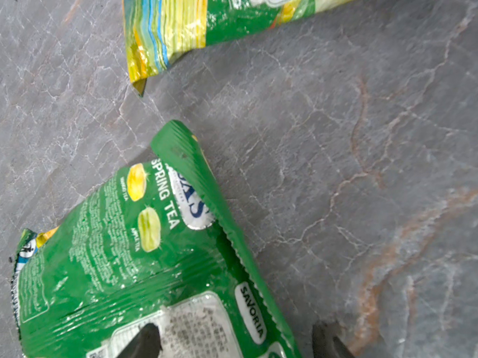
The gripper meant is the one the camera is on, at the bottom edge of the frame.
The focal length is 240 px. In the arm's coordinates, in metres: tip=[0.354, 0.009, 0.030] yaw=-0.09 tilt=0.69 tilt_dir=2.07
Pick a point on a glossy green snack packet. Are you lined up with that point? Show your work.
Glossy green snack packet: pixel (125, 262)
Spot straight below the gripper: (230, 337)
Gap right in the picture ~ -0.049 m
Gap up in the picture ~ 0.026 m
Picture right, in the arm's axes = (cos(yaw), sin(yaw)) = (cos(-0.09), sin(-0.09)) = (0.996, -0.090)
Picture up, in the arm's axes = (-sin(yaw), cos(yaw)) = (0.090, 0.996)
Move = gap right * picture right + gap up * picture up = -0.049 * (0.996, -0.090) + 0.026 * (0.090, 0.996) = (-0.046, 0.030) m
New position = tip + move = (0.354, 0.009) + (-0.046, 0.030) = (0.308, 0.039) m
Distance to move = sqrt((-0.046)**2 + 0.030**2) = 0.055 m
Lined up (within 0.02 m)? 0.055 >= 0.02, so no
